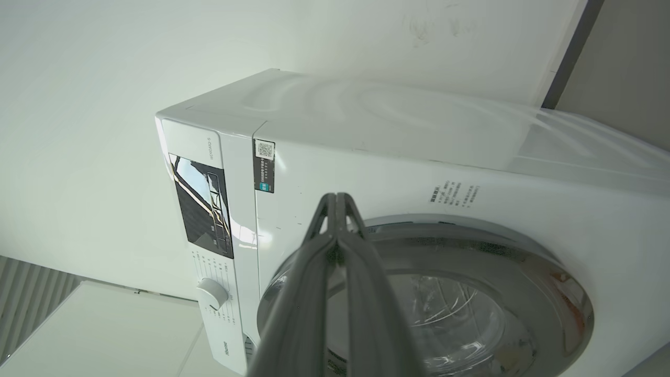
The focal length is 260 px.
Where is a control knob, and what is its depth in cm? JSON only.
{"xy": [212, 293], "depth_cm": 43.2}
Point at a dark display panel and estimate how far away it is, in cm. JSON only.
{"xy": [201, 204], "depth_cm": 35.8}
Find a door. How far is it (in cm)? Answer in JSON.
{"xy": [471, 314], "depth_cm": 46.2}
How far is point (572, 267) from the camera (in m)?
0.327
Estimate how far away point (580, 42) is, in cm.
68.1
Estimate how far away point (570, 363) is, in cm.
36.5
